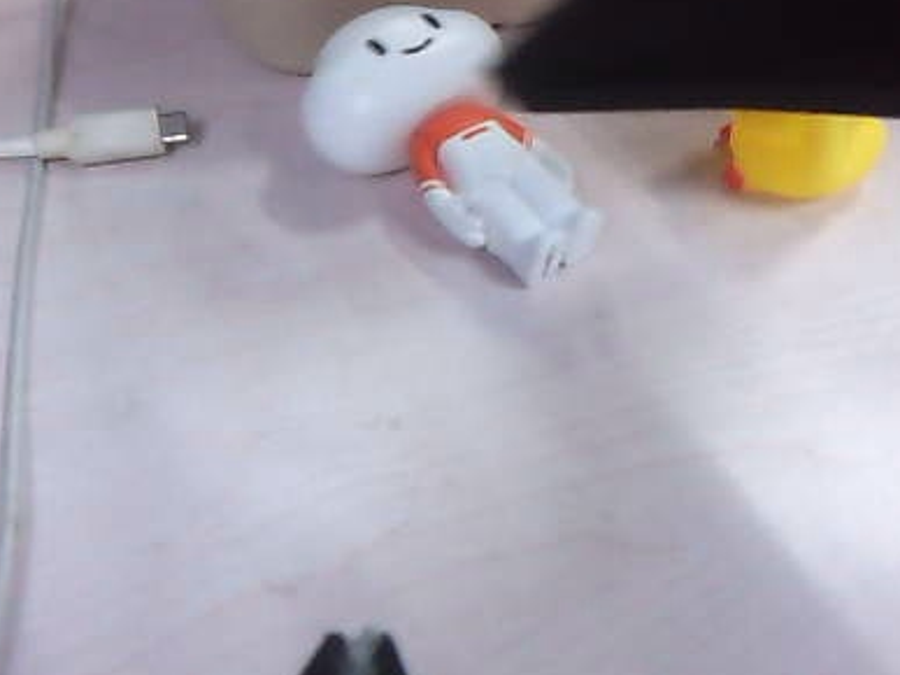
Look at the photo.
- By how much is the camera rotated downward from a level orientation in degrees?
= 50
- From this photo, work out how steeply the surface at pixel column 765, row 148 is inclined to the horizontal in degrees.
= 86
